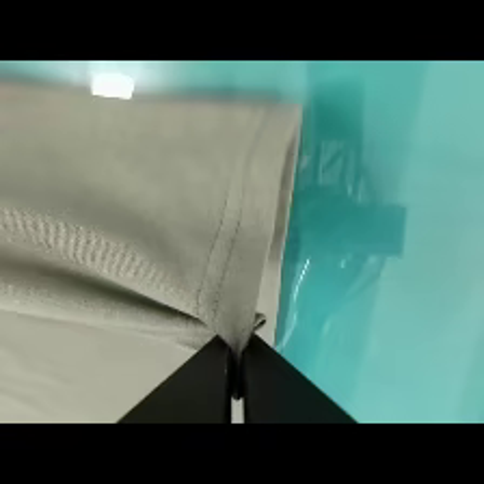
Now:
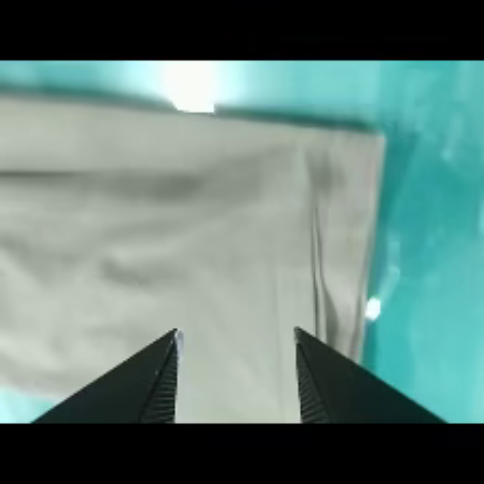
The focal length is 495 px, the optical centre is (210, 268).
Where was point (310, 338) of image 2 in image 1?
on the gripper
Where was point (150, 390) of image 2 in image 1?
on the gripper
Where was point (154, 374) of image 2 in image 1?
on the gripper
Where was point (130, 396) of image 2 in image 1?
on the gripper
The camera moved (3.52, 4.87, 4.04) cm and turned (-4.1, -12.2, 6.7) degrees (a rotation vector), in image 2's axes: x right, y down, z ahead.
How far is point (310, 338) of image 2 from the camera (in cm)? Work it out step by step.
In image 1: it moves with the camera, so can't triangulate
Depth ≈ 16.1 cm
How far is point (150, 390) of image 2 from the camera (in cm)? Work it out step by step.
In image 1: it moves with the camera, so can't triangulate
Depth ≈ 12.1 cm
